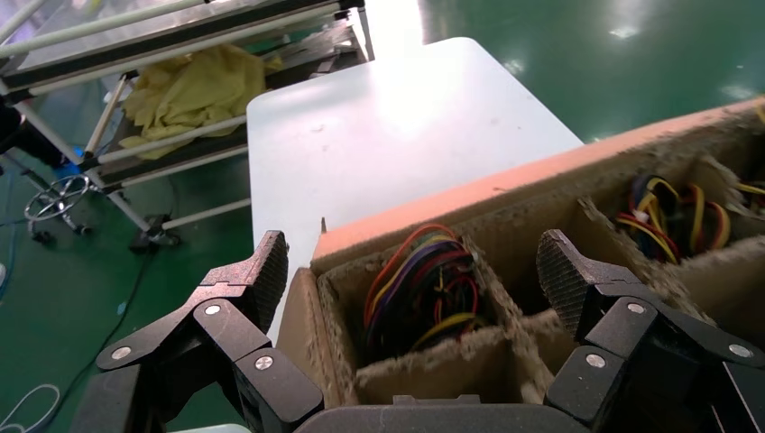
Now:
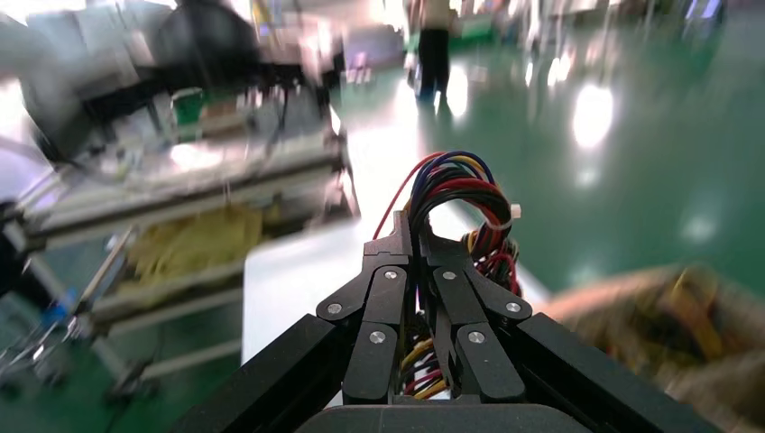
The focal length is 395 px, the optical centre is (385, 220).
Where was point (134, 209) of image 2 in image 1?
[118, 51]
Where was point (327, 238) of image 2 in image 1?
[337, 85]
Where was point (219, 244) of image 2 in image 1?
[220, 94]
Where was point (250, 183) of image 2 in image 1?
[243, 19]
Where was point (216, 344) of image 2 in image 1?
[230, 202]
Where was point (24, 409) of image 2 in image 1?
[63, 255]
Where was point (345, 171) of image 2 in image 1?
[355, 10]
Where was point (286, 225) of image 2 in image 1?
[290, 74]
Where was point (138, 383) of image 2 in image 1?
[162, 233]
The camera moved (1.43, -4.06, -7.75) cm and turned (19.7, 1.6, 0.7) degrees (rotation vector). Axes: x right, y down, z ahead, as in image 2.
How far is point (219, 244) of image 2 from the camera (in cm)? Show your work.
Same point in image 1: (220, 94)
Lens distortion: small
Without the rotation = (220, 94) rotated by (-19.7, -1.6, -0.7) degrees = (214, 235)
Parallax in y = 235 − 244 = -9 px, too small to triangulate
Depth ≈ 151.3 cm
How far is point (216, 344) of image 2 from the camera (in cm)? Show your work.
Same point in image 1: (230, 202)
Lens distortion: small
Without the rotation = (230, 202) rotated by (-19.7, -1.6, -0.7) degrees = (210, 344)
Parallax in x = 210 − 216 = -6 px, too small to triangulate
Depth ≈ 186.5 cm
